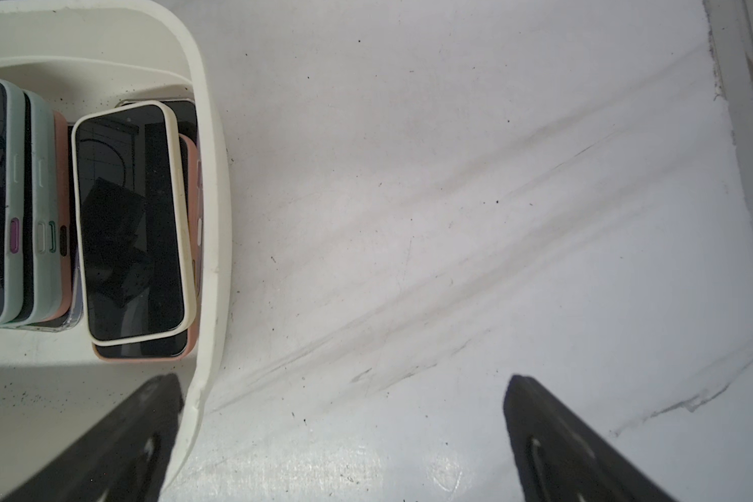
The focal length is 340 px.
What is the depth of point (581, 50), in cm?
26.2
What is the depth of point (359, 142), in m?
0.263
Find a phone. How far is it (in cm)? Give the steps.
Pixel: (130, 199)
Edge pixels: (118, 108), (144, 340)
Size in the image = sqrt((144 - 118)^2 + (340 - 108)^2) = 233 px
Real size: about 15.0 cm
Distance from the camera = focal length * real size / size in the image = 340 * 15.0 / 233 = 21.9 cm
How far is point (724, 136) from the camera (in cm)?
24.6
